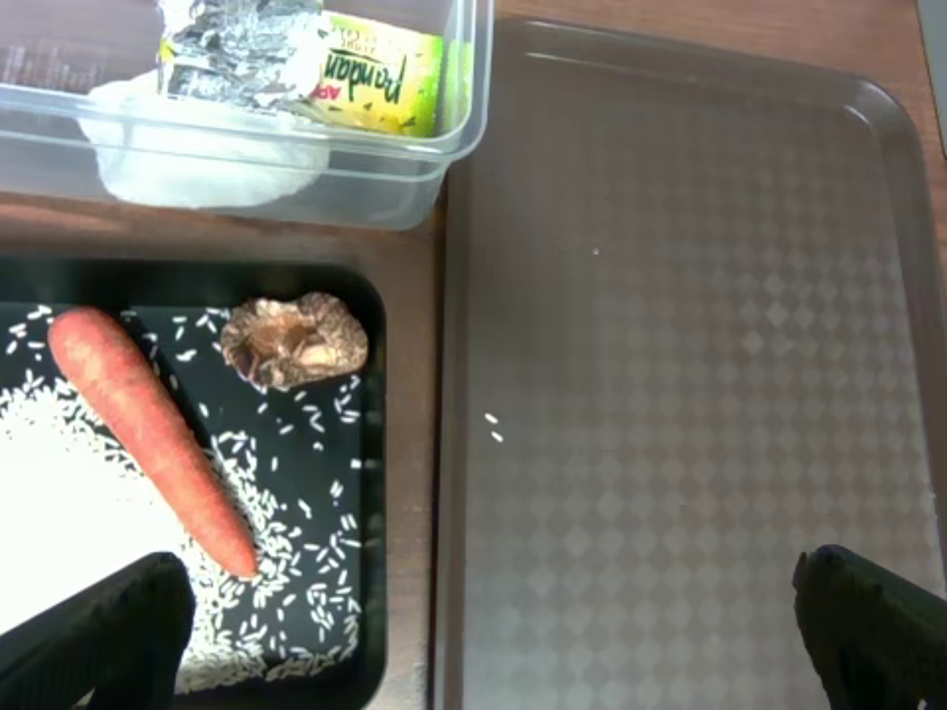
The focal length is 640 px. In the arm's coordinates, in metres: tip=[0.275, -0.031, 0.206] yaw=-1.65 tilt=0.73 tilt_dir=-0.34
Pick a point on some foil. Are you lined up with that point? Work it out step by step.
Foil: pixel (245, 48)
Where the gripper would land, going straight down: (388, 536)
Offset right in the image ≈ -0.076 m
Offset up in the image ≈ 0.203 m
Image right, in the arm's axes = (cos(yaw), sin(yaw)) = (cos(-1.65), sin(-1.65)) = (-0.079, -0.997)
Image up, in the arm's axes = (-sin(yaw), cos(yaw)) = (0.997, -0.079)
Move = offset right * image right + offset up * image up = -0.076 * (-0.079, -0.997) + 0.203 * (0.997, -0.079) = (0.208, 0.060) m
New position = tip + move = (0.275, -0.031) + (0.208, 0.060) = (0.483, 0.029) m
Distance to move = sqrt(0.208^2 + 0.060^2) = 0.216 m
Lined up (within 0.02 m)? 0.216 >= 0.02, so no
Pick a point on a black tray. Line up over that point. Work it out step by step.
Black tray: pixel (369, 454)
Where the gripper would land, going straight down: (388, 536)
Offset right in the image ≈ -0.011 m
Offset up in the image ≈ 0.037 m
Image right, in the arm's axes = (cos(yaw), sin(yaw)) = (cos(-1.65), sin(-1.65)) = (-0.079, -0.997)
Image up, in the arm's axes = (-sin(yaw), cos(yaw)) = (0.997, -0.079)
Move = offset right * image right + offset up * image up = -0.011 * (-0.079, -0.997) + 0.037 * (0.997, -0.079) = (0.038, 0.008) m
New position = tip + move = (0.275, -0.031) + (0.038, 0.008) = (0.313, -0.023) m
Distance to move = sqrt(0.038^2 + 0.008^2) = 0.039 m
Lined up before the move (within 0.02 m)? 0.039 >= 0.02, so no
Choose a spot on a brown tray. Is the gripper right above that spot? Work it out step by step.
Brown tray: pixel (689, 355)
Where the gripper would land, going straight down: (388, 536)
Offset right in the image ≈ 0.157 m
Offset up in the image ≈ 0.096 m
Image right, in the arm's axes = (cos(yaw), sin(yaw)) = (cos(-1.65), sin(-1.65)) = (-0.079, -0.997)
Image up, in the arm's axes = (-sin(yaw), cos(yaw)) = (0.997, -0.079)
Move = offset right * image right + offset up * image up = 0.157 * (-0.079, -0.997) + 0.096 * (0.997, -0.079) = (0.083, -0.164) m
New position = tip + move = (0.275, -0.031) + (0.083, -0.164) = (0.358, -0.195) m
Distance to move = sqrt(0.083^2 + (-0.164)^2) = 0.184 m
Lined up (within 0.02 m)? 0.184 >= 0.02, so no
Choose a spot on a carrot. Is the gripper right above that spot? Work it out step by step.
Carrot: pixel (152, 458)
Where the gripper would land, going straight down: (388, 536)
Offset right in the image ≈ -0.101 m
Offset up in the image ≈ 0.031 m
Image right, in the arm's axes = (cos(yaw), sin(yaw)) = (cos(-1.65), sin(-1.65)) = (-0.079, -0.997)
Image up, in the arm's axes = (-sin(yaw), cos(yaw)) = (0.997, -0.079)
Move = offset right * image right + offset up * image up = -0.101 * (-0.079, -0.997) + 0.031 * (0.997, -0.079) = (0.039, 0.098) m
New position = tip + move = (0.275, -0.031) + (0.039, 0.098) = (0.314, 0.067) m
Distance to move = sqrt(0.039^2 + 0.098^2) = 0.105 m
Lined up (within 0.02 m)? 0.105 >= 0.02, so no
